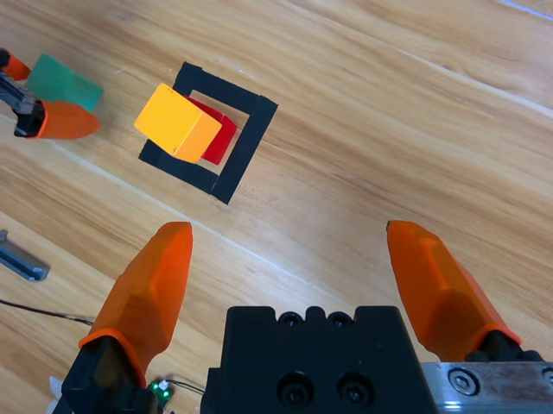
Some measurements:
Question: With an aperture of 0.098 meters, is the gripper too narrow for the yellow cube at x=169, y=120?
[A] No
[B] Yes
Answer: A

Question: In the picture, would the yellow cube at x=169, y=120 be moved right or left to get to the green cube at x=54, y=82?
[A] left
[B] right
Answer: A

